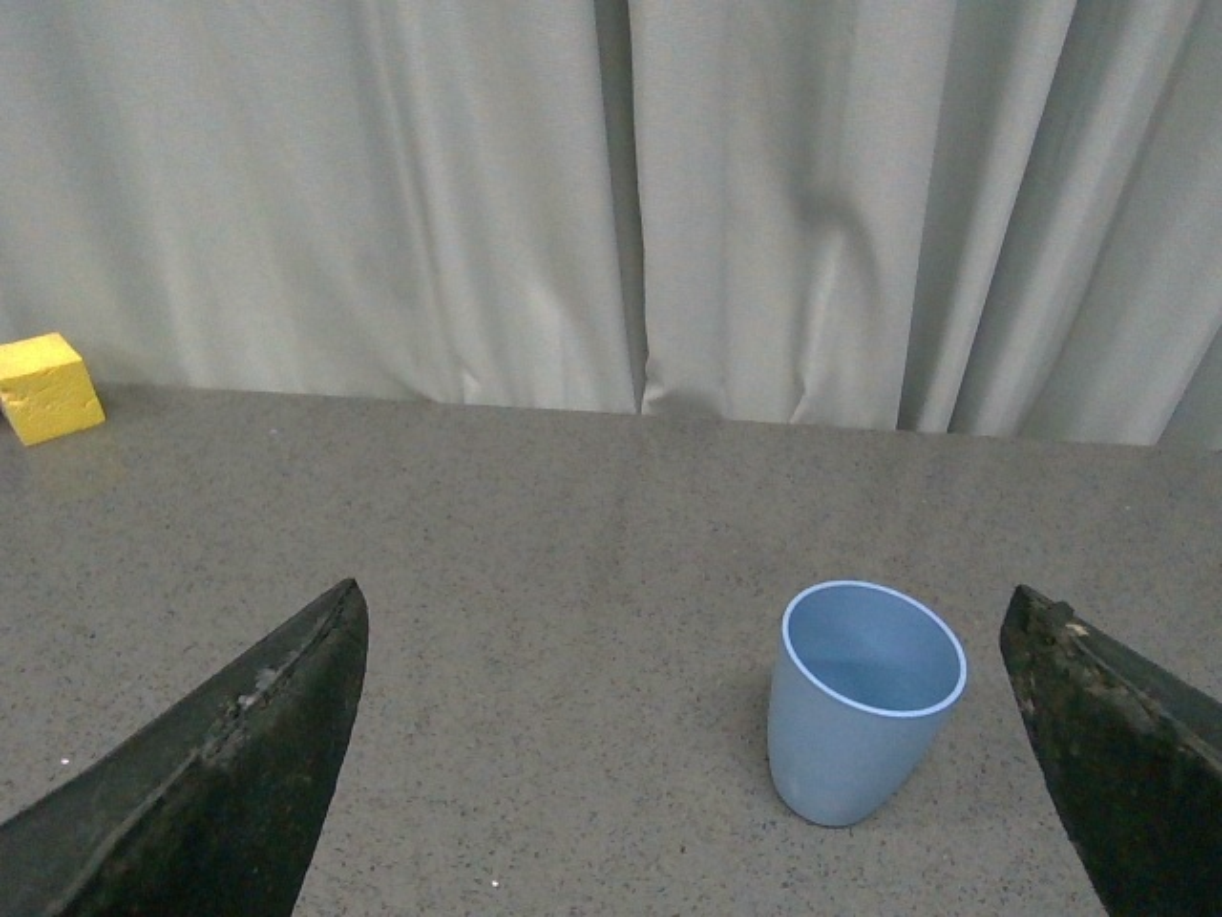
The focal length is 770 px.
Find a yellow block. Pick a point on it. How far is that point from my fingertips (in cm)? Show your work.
Where the fingertips would meet: at (687, 608), depth ≈ 10.2 cm
Yellow block: at (48, 388), depth ≈ 59.5 cm
Forward = object depth − fingertip depth = 59.5 − 10.2 = 49.3 cm
Right of the fingertips ≈ -45.2 cm
Down from the fingertips ≈ -8.2 cm
Straight-line distance = √(forward² + right² + down²) = √(49.3² + (-45.2)² + (-8.2)²) = 67.4 cm
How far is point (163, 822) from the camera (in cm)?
6.1
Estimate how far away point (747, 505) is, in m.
0.60
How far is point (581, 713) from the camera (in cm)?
41.4
